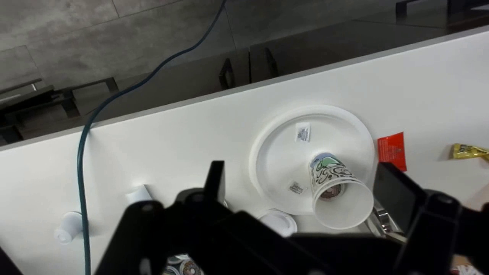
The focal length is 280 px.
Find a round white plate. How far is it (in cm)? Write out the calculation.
Pixel: (280, 155)
Opposite edges: (256, 188), (363, 124)
Size in the image = √((363 - 256)² + (188 - 124)²) = 125 px
True size ≈ 22.3 cm
Distance from the camera = focal length · true size / size in the image = 280 · 22.3 / 125 = 50.0 cm
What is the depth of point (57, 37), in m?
1.29
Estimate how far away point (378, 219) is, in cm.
52.6
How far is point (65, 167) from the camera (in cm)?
53.6
